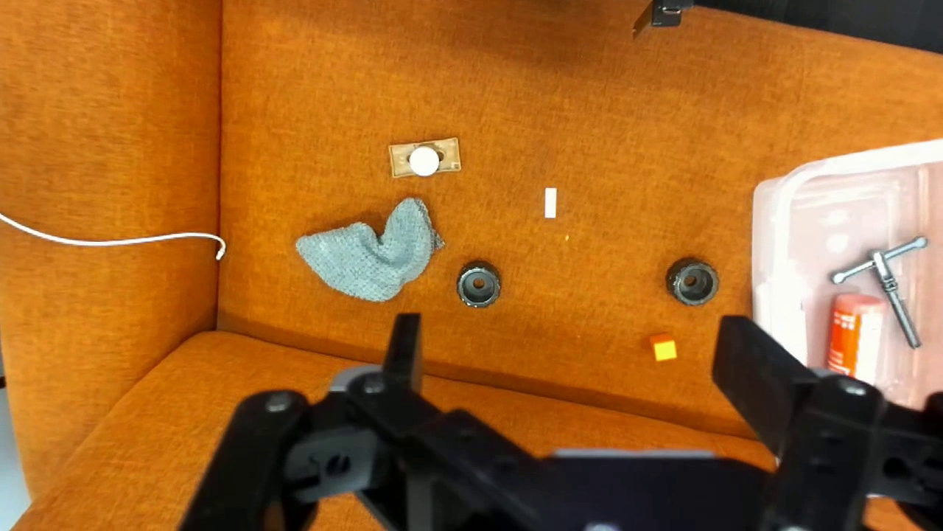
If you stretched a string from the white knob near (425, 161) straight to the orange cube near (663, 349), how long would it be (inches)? About 15.8 in.
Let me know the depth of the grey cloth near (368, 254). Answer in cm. About 68.7 cm.
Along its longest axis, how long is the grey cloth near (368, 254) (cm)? About 16.4 cm.
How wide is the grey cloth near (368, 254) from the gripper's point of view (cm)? About 10.6 cm.
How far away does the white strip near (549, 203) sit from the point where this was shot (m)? About 0.718 m.
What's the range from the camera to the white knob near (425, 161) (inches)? About 27.8 in.
